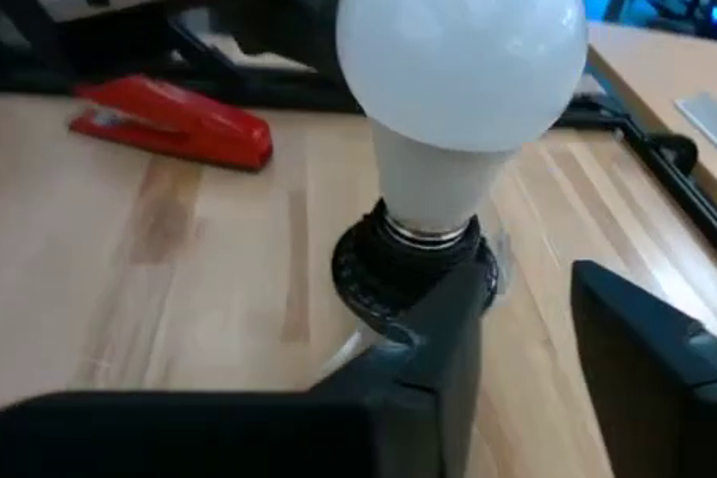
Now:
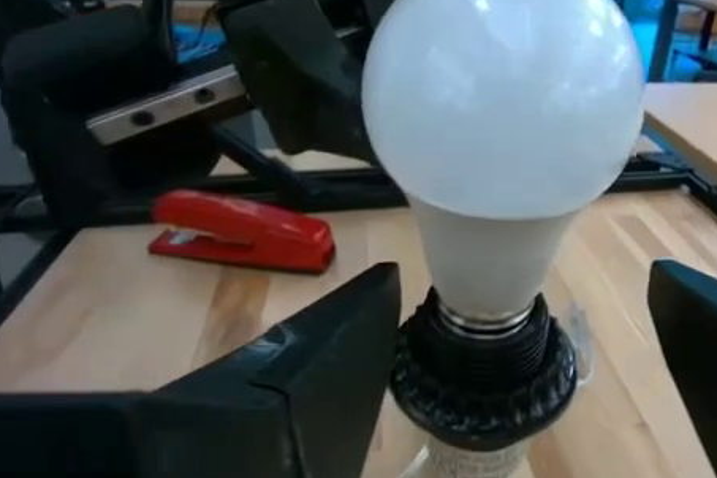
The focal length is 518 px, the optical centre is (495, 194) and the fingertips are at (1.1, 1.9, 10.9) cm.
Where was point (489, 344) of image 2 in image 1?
[426, 253]
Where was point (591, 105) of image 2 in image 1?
[539, 59]
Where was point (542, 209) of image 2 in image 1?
[486, 144]
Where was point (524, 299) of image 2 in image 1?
[461, 219]
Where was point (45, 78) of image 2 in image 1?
out of view
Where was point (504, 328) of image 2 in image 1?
[441, 240]
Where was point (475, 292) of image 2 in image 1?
[420, 209]
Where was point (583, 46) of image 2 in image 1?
[537, 7]
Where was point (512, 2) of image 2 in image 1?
out of view
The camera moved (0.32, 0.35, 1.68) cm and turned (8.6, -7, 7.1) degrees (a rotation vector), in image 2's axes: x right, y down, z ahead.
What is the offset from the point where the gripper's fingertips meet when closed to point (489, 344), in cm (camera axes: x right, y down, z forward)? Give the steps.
Match in image 1: (426, 253)
Lens distortion: small
Corrected for the turn = (426, 253) rotated by (-8.6, 7, -7.1) degrees = (501, 337)
Disparity in x = 501 − 489 = 12 px
Pixels from centre = 501 − 495 = 6 px
Depth = (focal length × move right − pixels from centre × move ahead) ÷ disparity = (518 × 0.32 − 6 × 1.68) ÷ 12 = (165.76 − 10.08) ÷ 12 = 155.68 ÷ 12 = 13.0 cm
Right of the camera = (x − centre x) × depth ÷ focal length = (489 − 495) × 13.0 ÷ 518 = -0.2 cm
Down from the camera = (y − centre y) × depth ÷ focal length = (344 − 194) × 13.0 ÷ 518 = 3.8 cm
Offset = (right, down, depth) − fingertips = (-0.2, 3.8, 13.0) − (1.1, 1.9, 10.9) = (-1.3, 1.9, 2.1) cm
If I closed now, would that point be between the fingertips? no
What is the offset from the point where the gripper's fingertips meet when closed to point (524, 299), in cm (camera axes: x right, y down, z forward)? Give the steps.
Match in image 1: (461, 219)
Lens distortion: small
Corrected for the turn = (461, 219) rotated by (-8.6, 7, -7.1) degrees = (533, 298)
Disparity in x = 533 − 524 = 9 px, too small to triangulate
Estimated depth ≈ 12.5 cm
Right of the camera = (x − centre x) × depth ÷ focal length = (524 − 495) × 12.5 ÷ 518 = 0.7 cm
Down from the camera = (y − centre y) × depth ÷ focal length = (299 − 194) × 12.5 ÷ 518 = 2.5 cm
Offset = (right, down, depth) − fingertips = (0.7, 2.5, 12.5) − (1.1, 1.9, 10.9) = (-0.4, 0.6, 1.6) cm
If I closed now, would that point be between the fingertips? maybe
